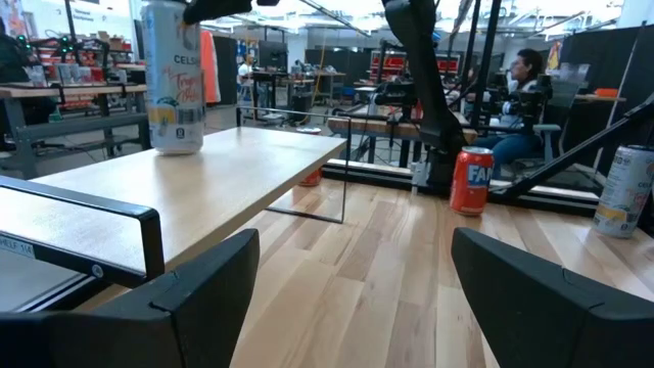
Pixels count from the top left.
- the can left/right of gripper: left
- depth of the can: 13.1 inches
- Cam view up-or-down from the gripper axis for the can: up
